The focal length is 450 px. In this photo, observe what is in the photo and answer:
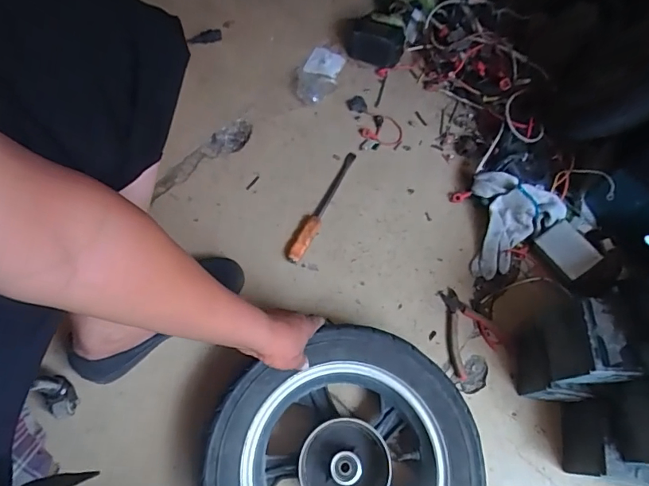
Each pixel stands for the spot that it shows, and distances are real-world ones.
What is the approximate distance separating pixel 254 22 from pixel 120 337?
68.0 centimetres

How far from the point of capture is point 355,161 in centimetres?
85.5

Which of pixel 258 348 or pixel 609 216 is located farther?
pixel 609 216

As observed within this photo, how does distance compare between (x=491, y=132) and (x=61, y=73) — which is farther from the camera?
(x=491, y=132)

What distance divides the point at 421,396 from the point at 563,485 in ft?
0.876

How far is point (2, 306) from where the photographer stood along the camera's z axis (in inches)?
14.05

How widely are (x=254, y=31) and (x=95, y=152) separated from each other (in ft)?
2.345

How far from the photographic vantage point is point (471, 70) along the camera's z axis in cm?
88.2

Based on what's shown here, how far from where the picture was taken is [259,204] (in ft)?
2.688

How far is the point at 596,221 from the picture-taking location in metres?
0.806

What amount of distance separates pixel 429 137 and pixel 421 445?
55.4 centimetres

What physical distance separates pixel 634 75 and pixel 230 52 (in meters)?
0.723

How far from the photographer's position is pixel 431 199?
83.3 centimetres

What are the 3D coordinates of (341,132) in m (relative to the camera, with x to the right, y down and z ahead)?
(0.033, -0.217, 0.882)

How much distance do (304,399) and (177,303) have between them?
32.5 cm

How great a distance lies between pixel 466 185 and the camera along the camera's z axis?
847mm

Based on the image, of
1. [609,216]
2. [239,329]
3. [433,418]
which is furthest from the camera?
[609,216]

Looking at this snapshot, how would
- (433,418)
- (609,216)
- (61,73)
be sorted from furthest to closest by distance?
1. (609,216)
2. (433,418)
3. (61,73)

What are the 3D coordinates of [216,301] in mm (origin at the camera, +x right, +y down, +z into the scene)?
(-102, 55, 426)

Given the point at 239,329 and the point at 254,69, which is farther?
the point at 254,69

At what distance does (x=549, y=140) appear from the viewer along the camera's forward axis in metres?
0.829

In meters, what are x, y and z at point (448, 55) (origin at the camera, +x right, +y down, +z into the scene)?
(0.243, -0.370, 0.887)

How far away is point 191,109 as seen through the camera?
0.852m
